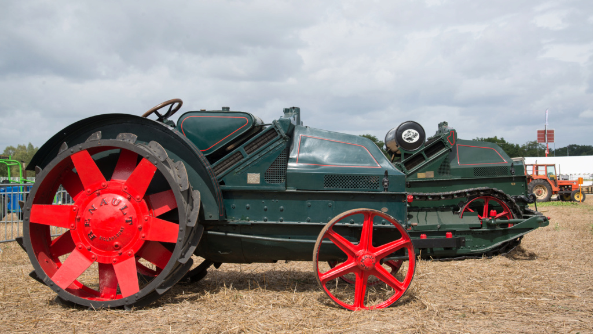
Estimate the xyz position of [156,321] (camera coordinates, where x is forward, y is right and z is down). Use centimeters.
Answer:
(359, -131, 144)

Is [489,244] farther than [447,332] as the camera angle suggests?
Yes

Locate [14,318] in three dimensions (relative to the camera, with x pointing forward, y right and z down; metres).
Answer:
(3.69, -2.70, 1.45)

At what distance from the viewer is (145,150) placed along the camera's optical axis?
3.76 metres

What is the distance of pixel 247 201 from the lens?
168 inches

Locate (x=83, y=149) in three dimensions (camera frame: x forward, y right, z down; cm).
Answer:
(384, -212, -18)

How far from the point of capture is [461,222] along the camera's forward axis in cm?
736

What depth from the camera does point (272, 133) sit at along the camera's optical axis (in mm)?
4406

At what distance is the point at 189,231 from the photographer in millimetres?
3816

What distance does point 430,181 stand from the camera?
29.3ft

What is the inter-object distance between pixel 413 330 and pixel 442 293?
1.57m

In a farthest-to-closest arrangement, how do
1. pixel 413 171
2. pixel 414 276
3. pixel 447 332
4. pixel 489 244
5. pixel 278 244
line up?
pixel 413 171 > pixel 489 244 > pixel 414 276 > pixel 278 244 > pixel 447 332

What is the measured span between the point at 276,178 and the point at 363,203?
1004 millimetres

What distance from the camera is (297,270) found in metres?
6.00

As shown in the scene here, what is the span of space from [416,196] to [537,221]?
2.30 meters

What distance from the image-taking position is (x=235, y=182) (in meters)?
4.30

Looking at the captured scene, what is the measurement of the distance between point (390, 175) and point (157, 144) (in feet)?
8.20

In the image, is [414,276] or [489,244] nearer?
[414,276]

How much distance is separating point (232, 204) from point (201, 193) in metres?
0.38

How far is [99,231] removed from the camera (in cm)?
382

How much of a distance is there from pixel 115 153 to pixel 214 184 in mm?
1237

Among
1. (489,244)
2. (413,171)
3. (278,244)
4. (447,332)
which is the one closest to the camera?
(447,332)

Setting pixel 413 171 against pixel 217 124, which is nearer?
pixel 217 124
